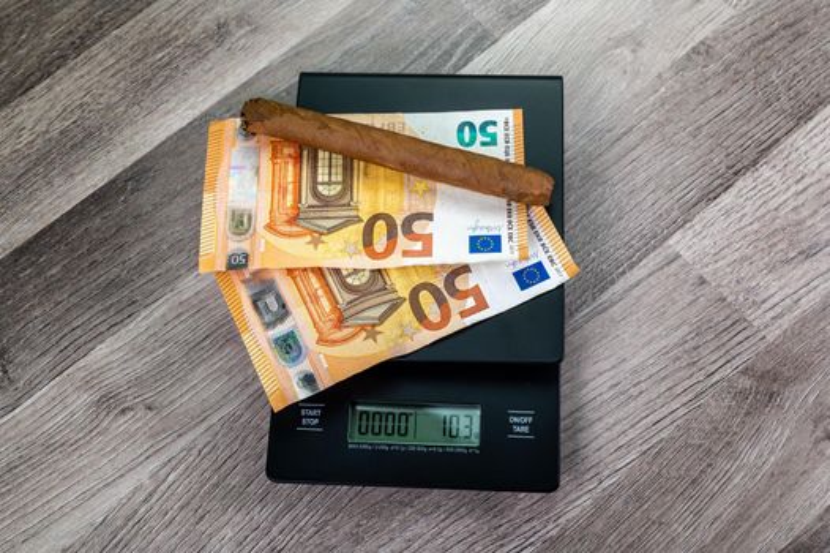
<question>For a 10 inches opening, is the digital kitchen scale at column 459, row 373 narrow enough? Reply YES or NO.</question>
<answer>YES</answer>
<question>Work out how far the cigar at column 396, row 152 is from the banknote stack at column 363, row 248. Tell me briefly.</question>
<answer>Straight line: 1.7 inches.</answer>
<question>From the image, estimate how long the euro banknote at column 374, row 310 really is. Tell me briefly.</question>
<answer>5.7 inches or so.</answer>
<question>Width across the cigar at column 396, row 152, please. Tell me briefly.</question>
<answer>My estimate is 0.6 inches.</answer>
